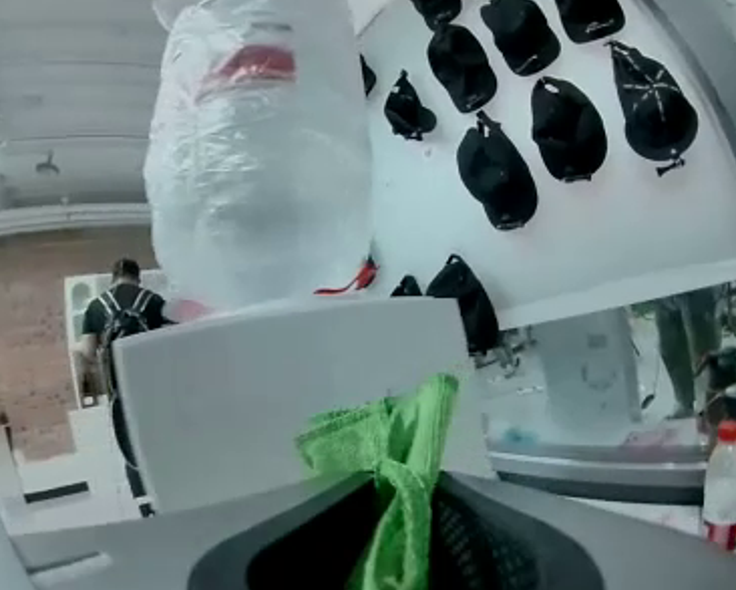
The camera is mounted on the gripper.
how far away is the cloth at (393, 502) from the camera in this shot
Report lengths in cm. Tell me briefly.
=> Seen from the camera, the cloth at (393, 502) lies at a depth of 8.3 cm.
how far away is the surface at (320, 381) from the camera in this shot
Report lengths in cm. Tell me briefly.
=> Seen from the camera, the surface at (320, 381) lies at a depth of 18.7 cm.
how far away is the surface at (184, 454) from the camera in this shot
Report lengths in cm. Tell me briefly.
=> Seen from the camera, the surface at (184, 454) lies at a depth of 13.0 cm.
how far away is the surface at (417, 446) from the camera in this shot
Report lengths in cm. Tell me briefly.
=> Seen from the camera, the surface at (417, 446) lies at a depth of 9.3 cm.
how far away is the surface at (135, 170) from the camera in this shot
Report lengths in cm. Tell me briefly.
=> Seen from the camera, the surface at (135, 170) lies at a depth of 247.6 cm.
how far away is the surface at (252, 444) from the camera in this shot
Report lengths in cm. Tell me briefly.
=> Seen from the camera, the surface at (252, 444) lies at a depth of 15.2 cm.
